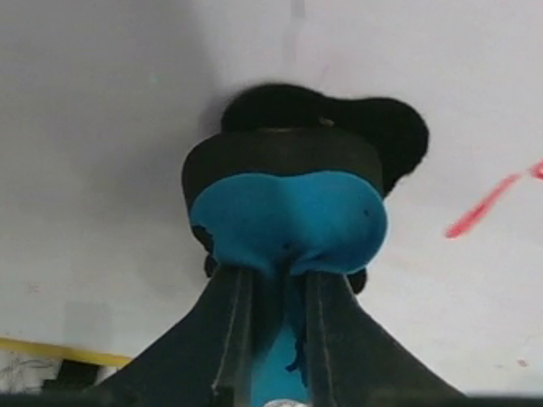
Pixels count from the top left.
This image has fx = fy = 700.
Depth to the spot at (271, 68), please. No need to be exact.
Answer:
about 5 inches
which one closer to camera, the spot at (488, 141) or the spot at (281, 198)?
Answer:
the spot at (281, 198)
Which object, the spot at (290, 372) or the spot at (34, 399), has more distance to the camera?
Answer:
the spot at (290, 372)
How far does the spot at (292, 341) lie from the point of view of this shot? No need to be exact.
Answer:
about 5 inches
How far is the spot at (289, 377) from me, looking through this camera? No need to be exact.
Answer:
about 5 inches
I'd like to know the distance between the spot at (271, 68) and the spot at (281, 198). No need to be exact.
Answer:
about 1 inch
Could you tell me how far apart the spot at (34, 399) and the spot at (488, 141) really are? No need to be exact.
Answer:
about 5 inches
